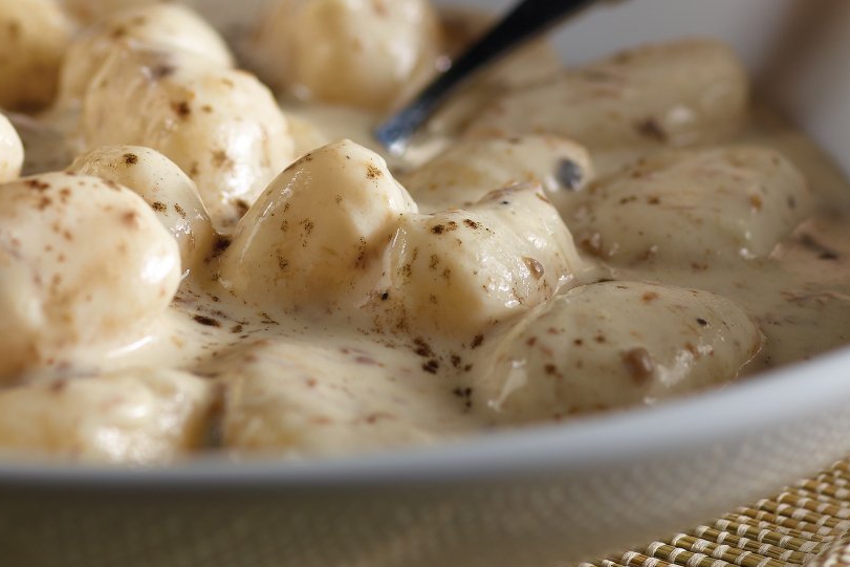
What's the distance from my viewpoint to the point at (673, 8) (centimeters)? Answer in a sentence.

The point at (673, 8) sits 42.2 cm from the camera.

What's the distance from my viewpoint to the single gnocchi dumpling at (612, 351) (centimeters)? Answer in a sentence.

The single gnocchi dumpling at (612, 351) sits 30.5 cm from the camera.

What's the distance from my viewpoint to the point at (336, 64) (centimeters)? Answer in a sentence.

The point at (336, 64) sits 39.2 cm from the camera.

